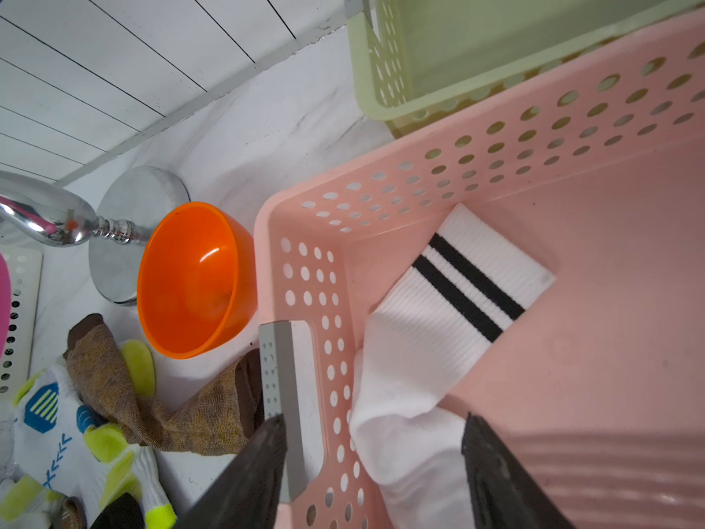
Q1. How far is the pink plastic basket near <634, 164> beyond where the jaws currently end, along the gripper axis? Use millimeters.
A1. About 115 mm

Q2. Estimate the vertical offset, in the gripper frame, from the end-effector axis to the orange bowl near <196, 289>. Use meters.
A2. Down 0.048 m

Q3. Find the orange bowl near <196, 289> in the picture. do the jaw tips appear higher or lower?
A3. Lower

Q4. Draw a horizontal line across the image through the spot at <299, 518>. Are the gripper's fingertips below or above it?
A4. Above

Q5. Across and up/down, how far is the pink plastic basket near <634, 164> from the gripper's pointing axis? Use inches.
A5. Right 5.9 in, then up 2.4 in

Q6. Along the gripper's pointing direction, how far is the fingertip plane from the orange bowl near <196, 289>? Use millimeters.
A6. About 162 mm

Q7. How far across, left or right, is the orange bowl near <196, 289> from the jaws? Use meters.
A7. Left 0.159 m

